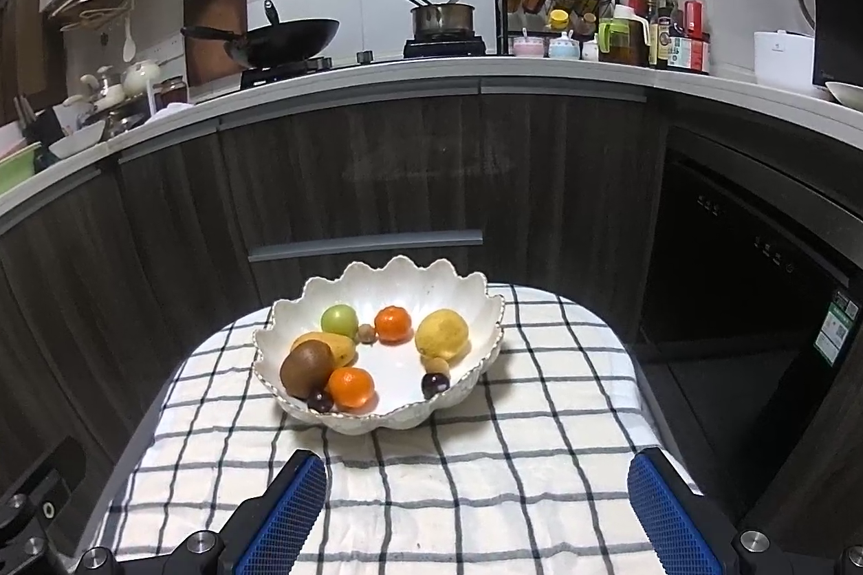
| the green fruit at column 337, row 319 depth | 0.50 m |
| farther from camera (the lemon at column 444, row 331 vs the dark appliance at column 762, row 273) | the dark appliance |
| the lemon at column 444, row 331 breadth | 0.06 m |
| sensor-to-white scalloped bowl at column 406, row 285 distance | 0.57 m |
